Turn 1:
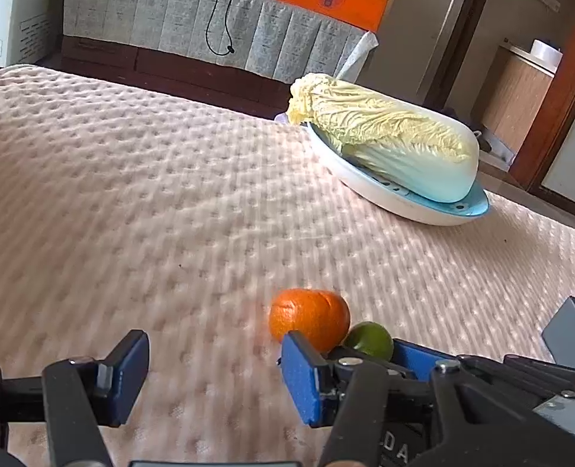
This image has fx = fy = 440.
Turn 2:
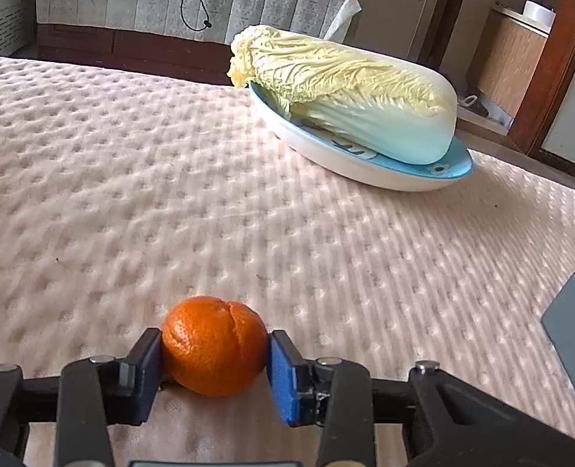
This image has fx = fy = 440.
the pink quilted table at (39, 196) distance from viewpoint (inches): 8
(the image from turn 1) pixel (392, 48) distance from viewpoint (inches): 77
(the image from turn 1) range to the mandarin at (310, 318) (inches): 8
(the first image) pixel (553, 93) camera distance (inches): 91
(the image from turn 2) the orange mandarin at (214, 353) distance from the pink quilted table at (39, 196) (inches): 6
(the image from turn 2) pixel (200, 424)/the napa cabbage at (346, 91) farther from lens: napa cabbage at (346, 91)
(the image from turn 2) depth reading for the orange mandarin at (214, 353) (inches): 5
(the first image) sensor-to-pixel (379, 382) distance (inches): 4
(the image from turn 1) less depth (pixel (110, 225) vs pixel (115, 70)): pixel (110, 225)
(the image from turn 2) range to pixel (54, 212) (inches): 8
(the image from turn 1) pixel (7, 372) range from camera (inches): 6
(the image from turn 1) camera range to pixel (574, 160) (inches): 94
